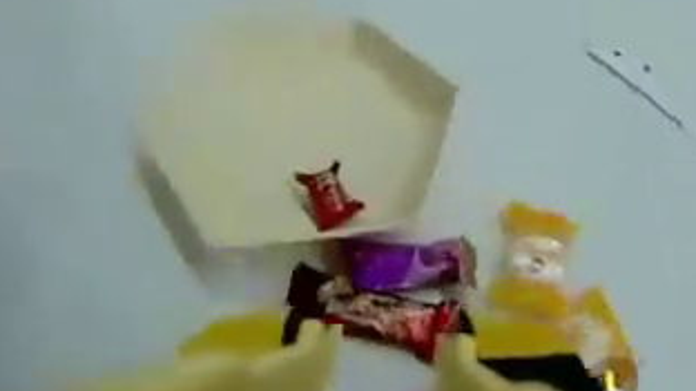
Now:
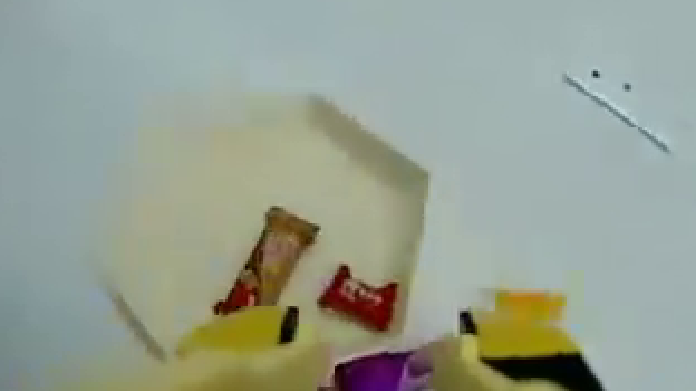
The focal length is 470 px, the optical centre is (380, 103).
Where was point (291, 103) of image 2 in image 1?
[336, 26]
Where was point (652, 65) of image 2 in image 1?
[672, 58]
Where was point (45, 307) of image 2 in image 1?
[65, 174]
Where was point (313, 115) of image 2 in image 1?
[355, 37]
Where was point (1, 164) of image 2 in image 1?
[49, 57]
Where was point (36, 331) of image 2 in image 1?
[49, 195]
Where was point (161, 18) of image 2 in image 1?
out of view
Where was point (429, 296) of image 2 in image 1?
[445, 204]
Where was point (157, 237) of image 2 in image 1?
[192, 122]
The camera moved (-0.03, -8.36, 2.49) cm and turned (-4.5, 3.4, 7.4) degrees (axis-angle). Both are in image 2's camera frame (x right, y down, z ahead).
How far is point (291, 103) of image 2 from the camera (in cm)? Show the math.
Same point in image 1: (336, 26)
Lens distortion: small
Without the rotation = (336, 26) rotated by (4.5, -3.4, -7.4) degrees = (295, -5)
Parallax in y = -5 − 103 = -108 px
Pixels from centre = -5 − 103 = -108 px
Depth = (focal length × move down − pixels from centre × move ahead) / parallax = (470 × (-8.36) − (-108) × 2.49) / (-108) = (-3929.2 − (-268.92)) / (-108) = -3660.28 / (-108) = 33.9 cm
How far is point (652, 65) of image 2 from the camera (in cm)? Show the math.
Same point in image 1: (672, 58)
Lens distortion: too large to triangulate
Estimated depth ≈ 42.7 cm
